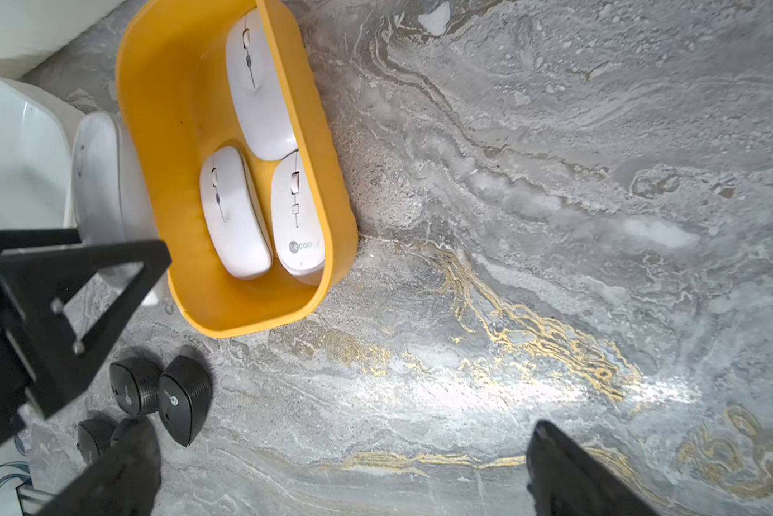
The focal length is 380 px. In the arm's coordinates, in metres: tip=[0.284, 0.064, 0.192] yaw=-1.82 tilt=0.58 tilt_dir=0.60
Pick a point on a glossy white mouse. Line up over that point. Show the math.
Glossy white mouse: at (295, 221)
Spot straight below the gripper: (471, 287)
Error right in the image ≈ -0.121 m
Error up in the image ≈ 0.041 m
Image right, in the arm's axes = (cos(yaw), sin(yaw)) = (cos(-1.82), sin(-1.82)) = (-0.247, -0.969)
Image up, in the arm's axes = (-sin(yaw), cos(yaw)) = (0.969, -0.247)
Move = error right × image right + error up × image up = -0.121 × (-0.247, -0.969) + 0.041 × (0.969, -0.247) = (0.070, 0.107) m
Target = tip + move = (0.284, 0.064) + (0.070, 0.107) = (0.354, 0.171) m
Distance to move = √(0.070² + 0.107²) = 0.128 m
Lined up before the move (within 0.02 m)? 0.128 ≥ 0.02, so no
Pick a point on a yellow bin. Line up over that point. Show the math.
Yellow bin: at (172, 86)
Spot straight below the gripper: (471, 287)
Error right in the image ≈ -0.266 m
Error up in the image ≈ 0.150 m
Image right, in the arm's axes = (cos(yaw), sin(yaw)) = (cos(-1.82), sin(-1.82)) = (-0.247, -0.969)
Image up, in the arm's axes = (-sin(yaw), cos(yaw)) = (0.969, -0.247)
Move = error right × image right + error up × image up = -0.266 × (-0.247, -0.969) + 0.150 × (0.969, -0.247) = (0.211, 0.221) m
Target = tip + move = (0.284, 0.064) + (0.211, 0.221) = (0.495, 0.285) m
Distance to move = √(0.211² + 0.221²) = 0.306 m
Lined up before the move (within 0.02 m)? 0.306 ≥ 0.02, so no
